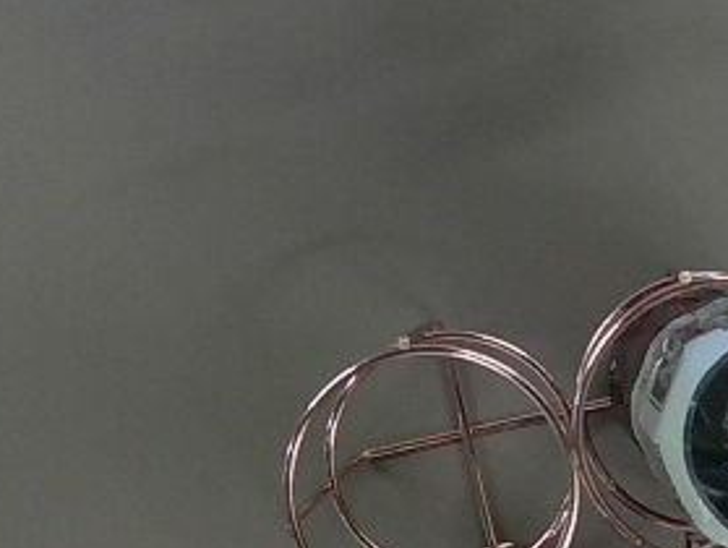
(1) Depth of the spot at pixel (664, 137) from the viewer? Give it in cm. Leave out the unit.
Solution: 44.8
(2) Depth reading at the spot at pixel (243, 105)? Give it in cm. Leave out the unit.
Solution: 47.4
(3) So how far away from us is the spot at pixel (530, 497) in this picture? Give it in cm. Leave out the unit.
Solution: 45.9
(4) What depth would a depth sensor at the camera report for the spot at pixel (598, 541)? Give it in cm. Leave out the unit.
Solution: 45.5
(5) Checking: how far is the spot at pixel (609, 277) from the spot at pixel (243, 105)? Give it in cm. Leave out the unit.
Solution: 15.3
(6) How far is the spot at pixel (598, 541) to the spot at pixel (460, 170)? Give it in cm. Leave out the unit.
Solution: 15.1
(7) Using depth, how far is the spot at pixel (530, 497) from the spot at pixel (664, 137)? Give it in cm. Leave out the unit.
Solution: 14.6
